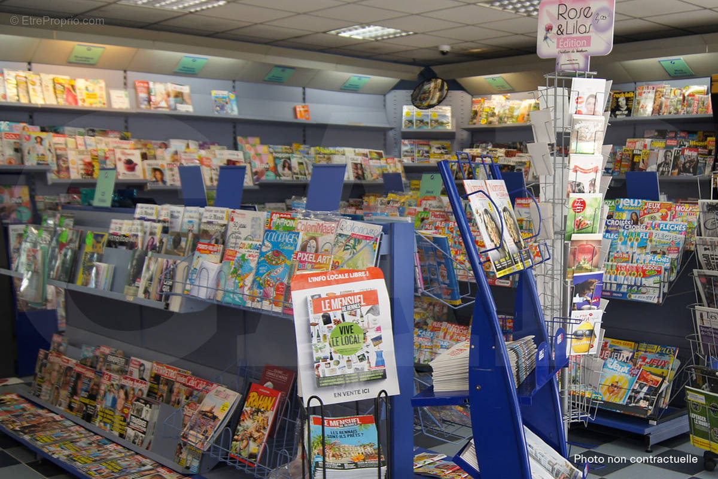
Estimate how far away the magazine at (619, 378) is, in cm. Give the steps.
Opposite edges: (623, 362), (608, 402)
True size ≈ 25.6 cm
Apparent size = sqrt((623 - 608)^2 + (402 - 362)^2) = 43 px
Focal length ≈ 660 px
Depth = focal length * true size / apparent size = 660 * 25.6 / 43 = 392.9 cm
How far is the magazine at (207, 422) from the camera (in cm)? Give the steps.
Opposite edges: (229, 389), (191, 446)
True size ≈ 27.2 cm
Apparent size = sqrt((229 - 191)^2 + (446 - 389)^2) = 69 px
Depth = focal length * true size / apparent size = 660 * 27.2 / 69 = 260.2 cm
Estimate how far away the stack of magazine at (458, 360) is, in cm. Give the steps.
Opposite edges: (430, 365), (535, 357)
True size ≈ 33.2 cm
Apparent size = sqrt((535 - 430)^2 + (365 - 357)^2) = 105 px
Depth = focal length * true size / apparent size = 660 * 33.2 / 105 = 208.7 cm
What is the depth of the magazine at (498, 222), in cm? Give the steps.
Opposite edges: (482, 180), (513, 273)
True size ≈ 30.6 cm
Apparent size = sqrt((513 - 482)^2 + (273 - 180)^2) = 98 px
Depth = focal length * true size / apparent size = 660 * 30.6 / 98 = 206.1 cm
